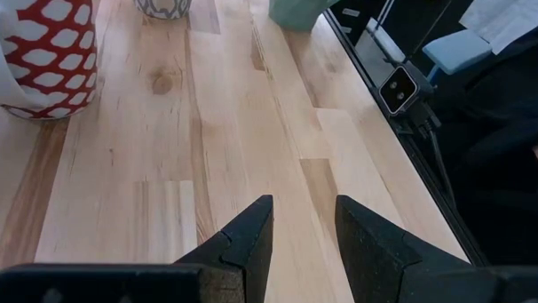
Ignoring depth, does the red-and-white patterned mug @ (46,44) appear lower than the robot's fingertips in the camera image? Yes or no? No
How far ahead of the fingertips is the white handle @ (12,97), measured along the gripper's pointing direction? 5.9 cm
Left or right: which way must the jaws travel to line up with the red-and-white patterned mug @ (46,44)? Left
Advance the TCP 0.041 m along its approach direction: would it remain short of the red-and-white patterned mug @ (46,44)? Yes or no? Yes
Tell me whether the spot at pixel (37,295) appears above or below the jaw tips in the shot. Below
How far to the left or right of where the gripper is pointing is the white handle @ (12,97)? Left 15.6 cm
